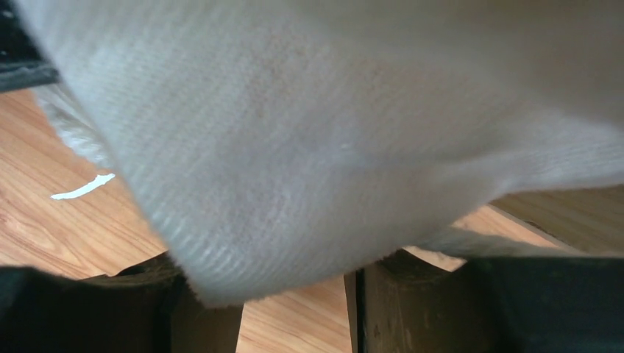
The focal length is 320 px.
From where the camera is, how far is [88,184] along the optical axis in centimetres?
15.1

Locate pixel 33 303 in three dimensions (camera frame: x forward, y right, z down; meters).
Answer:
(0.034, -0.030, 0.014)

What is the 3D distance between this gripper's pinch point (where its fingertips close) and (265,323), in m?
0.068

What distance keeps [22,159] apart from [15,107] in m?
0.024

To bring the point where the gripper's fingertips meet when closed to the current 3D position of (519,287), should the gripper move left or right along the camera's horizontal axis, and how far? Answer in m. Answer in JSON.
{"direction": "right", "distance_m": 0.028}

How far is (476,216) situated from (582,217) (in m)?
0.063

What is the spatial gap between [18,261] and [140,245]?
6.3cm

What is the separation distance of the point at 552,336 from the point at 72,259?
19.6 centimetres

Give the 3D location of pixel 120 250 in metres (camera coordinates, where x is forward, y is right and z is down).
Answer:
(0.159, -0.096, 0.038)

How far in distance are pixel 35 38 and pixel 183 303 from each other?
5.2 centimetres

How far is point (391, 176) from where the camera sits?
56mm

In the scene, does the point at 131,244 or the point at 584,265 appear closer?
the point at 584,265

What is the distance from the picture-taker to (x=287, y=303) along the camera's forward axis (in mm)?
168

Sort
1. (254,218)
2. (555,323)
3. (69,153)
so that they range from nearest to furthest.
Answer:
(555,323) → (254,218) → (69,153)

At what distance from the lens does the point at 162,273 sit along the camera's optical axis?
72 millimetres

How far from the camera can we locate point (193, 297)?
6.9 cm

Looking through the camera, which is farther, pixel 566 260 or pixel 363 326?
pixel 363 326

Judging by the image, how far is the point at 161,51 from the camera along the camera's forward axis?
4.7 centimetres

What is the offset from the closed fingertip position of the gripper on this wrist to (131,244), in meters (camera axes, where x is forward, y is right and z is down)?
(0.009, -0.084, 0.017)

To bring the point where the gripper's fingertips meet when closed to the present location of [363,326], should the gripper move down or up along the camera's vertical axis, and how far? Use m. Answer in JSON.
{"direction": "down", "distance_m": 0.017}

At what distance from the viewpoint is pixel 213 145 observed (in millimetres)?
49

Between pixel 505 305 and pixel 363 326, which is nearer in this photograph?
pixel 505 305

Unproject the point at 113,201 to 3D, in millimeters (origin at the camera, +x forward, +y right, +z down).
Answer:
(154, -96, 13)

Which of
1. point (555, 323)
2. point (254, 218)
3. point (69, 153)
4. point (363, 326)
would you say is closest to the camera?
point (555, 323)

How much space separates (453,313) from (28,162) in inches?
7.43

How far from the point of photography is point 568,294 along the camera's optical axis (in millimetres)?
32

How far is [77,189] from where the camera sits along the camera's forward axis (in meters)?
0.152
